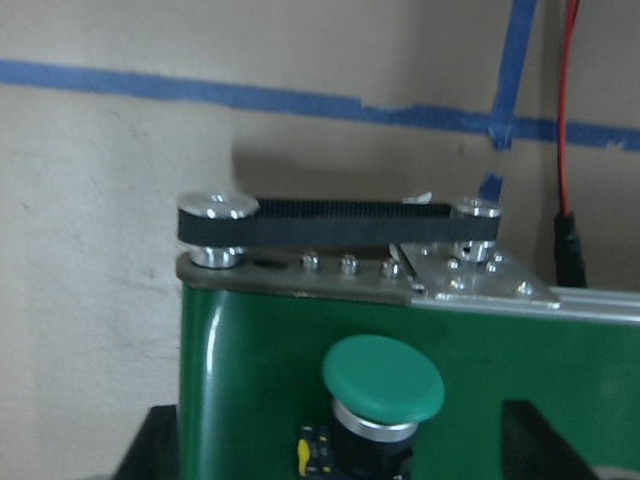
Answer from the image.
Input: Alignment to the green button at (382,382), two components please: lateral and vertical.
Output: 1.7 cm right, 0.2 cm up
Input: Determine the axial distance between the fingertips and the green button at (382,382).
Output: 2.0 cm
